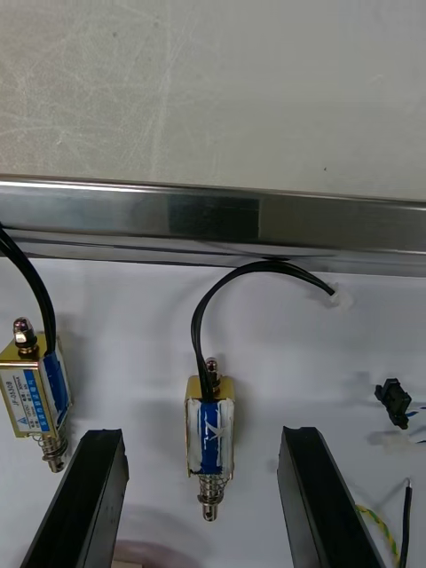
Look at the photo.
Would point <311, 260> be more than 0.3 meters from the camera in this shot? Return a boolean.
False
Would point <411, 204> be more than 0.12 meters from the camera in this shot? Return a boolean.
False
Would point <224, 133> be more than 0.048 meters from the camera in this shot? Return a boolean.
True
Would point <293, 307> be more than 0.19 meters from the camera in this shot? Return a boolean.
False
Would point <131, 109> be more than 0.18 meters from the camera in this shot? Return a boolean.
False
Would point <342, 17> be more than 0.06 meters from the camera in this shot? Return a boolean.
True
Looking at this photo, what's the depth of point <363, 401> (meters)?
0.121 meters
